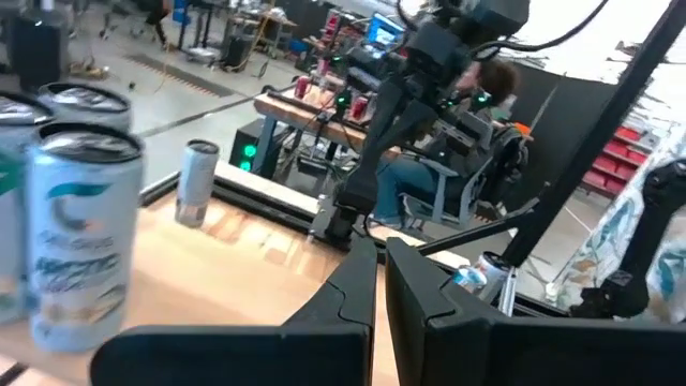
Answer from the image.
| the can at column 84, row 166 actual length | 15.7 centimetres |
